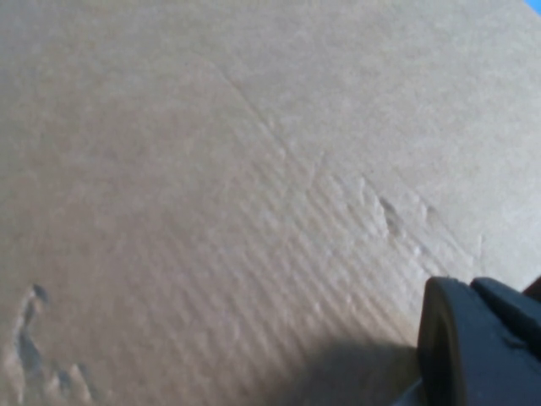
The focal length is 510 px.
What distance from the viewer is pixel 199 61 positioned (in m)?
0.145

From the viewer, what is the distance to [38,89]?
12.3 centimetres

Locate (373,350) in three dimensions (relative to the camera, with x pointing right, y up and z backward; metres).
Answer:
(0.022, -0.031, -0.114)

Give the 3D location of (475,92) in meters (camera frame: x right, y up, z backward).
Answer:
(0.070, 0.040, -0.177)

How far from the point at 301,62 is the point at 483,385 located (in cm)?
11.1

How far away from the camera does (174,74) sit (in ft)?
0.456

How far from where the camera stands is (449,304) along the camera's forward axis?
0.101 metres

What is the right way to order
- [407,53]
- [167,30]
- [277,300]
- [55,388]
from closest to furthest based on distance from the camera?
[55,388] < [277,300] < [167,30] < [407,53]

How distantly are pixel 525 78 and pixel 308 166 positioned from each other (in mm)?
107

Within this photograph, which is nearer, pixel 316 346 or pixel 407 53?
pixel 316 346

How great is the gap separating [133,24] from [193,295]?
8.2 centimetres

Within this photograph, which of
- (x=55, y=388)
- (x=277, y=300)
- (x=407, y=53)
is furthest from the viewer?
(x=407, y=53)

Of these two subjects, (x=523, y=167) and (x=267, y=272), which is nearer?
(x=267, y=272)

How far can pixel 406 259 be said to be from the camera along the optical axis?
13.0 centimetres

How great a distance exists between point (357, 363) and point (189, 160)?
61 mm

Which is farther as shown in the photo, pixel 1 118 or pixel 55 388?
pixel 1 118

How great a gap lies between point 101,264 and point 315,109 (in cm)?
7.6

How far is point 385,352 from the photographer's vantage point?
115 mm

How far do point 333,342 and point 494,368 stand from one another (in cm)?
3.8

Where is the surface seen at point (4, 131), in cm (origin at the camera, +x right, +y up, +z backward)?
(-5.9, 1.7, -11.4)

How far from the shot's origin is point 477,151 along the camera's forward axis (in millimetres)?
161

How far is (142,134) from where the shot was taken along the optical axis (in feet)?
0.410

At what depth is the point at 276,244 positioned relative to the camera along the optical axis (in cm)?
12.0
